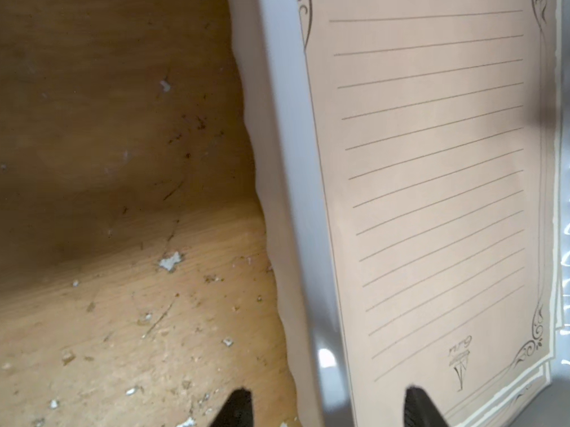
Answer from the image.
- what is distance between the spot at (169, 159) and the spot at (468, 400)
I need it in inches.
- Around 8.4 inches.
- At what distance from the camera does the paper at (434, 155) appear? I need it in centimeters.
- Around 17.6 centimeters.
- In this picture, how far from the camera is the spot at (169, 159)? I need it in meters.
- Around 0.131 meters.
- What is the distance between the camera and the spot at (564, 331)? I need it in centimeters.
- Around 25.5 centimeters.
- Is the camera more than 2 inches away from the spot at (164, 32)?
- Yes.
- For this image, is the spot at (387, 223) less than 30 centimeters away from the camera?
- Yes.
